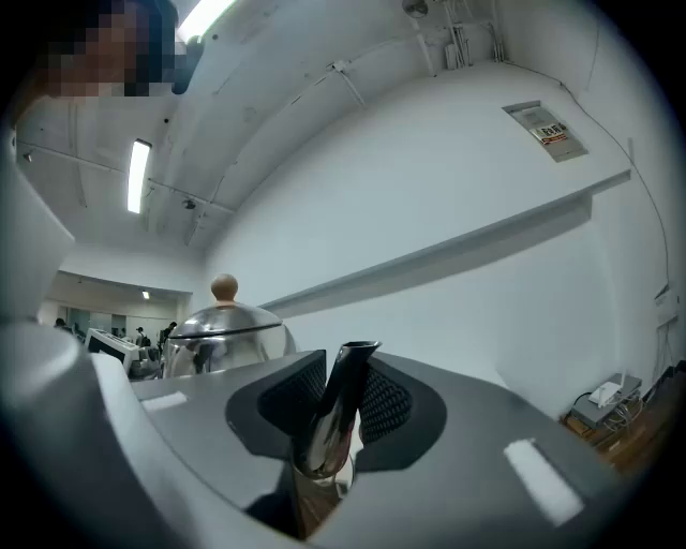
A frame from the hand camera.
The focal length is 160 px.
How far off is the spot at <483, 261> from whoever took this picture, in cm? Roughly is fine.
69

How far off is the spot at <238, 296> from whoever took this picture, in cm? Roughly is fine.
165

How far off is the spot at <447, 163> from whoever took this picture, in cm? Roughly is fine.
71

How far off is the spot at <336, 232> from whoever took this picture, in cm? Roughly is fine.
103

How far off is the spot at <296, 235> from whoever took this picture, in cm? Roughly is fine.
124

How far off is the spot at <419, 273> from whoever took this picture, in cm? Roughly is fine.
87

